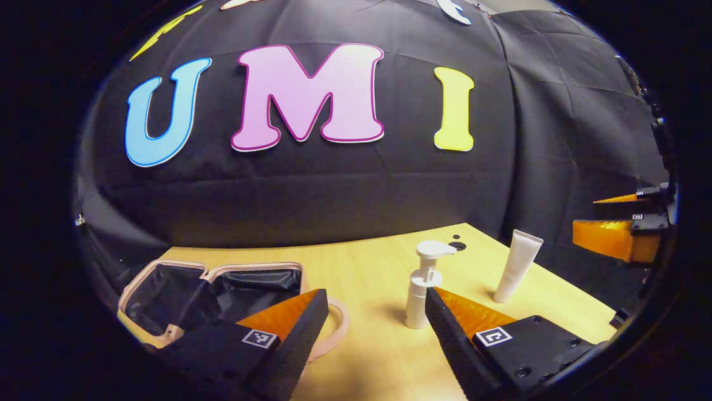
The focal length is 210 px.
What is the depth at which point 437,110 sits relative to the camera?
1.590ft

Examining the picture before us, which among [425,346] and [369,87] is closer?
[425,346]

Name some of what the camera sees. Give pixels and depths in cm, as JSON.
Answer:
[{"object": "white tube", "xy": [518, 264], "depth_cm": 24.5}, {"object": "white pump bottle", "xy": [423, 283], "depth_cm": 23.4}, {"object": "suitcase", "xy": [255, 266], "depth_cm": 37.8}, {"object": "table", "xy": [362, 258], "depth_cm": 52.4}]

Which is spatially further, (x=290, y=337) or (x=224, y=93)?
(x=224, y=93)

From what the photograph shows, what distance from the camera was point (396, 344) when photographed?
0.801ft

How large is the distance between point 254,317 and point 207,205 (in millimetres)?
505

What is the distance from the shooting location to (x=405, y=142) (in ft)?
1.634

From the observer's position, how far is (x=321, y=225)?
563mm

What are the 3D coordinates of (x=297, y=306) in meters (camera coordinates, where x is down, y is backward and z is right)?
(0.075, -0.110, -0.039)

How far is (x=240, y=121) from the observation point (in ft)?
1.233

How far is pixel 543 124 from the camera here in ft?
1.565

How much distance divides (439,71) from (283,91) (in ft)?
1.395

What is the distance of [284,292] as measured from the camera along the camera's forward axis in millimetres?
361

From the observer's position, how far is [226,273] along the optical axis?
0.357m

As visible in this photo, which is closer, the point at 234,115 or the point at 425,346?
the point at 425,346

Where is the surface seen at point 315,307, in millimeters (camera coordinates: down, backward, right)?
(76, -112, -28)

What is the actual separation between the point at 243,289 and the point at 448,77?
0.810 metres

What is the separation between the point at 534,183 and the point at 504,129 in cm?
27.5
